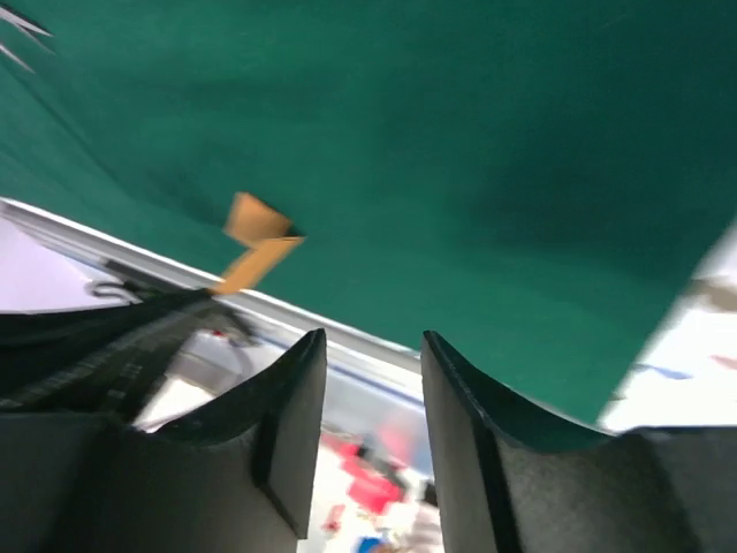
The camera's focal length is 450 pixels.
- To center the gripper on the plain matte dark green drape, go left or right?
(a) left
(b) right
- (b)
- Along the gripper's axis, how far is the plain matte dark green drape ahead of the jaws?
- 2.0 cm
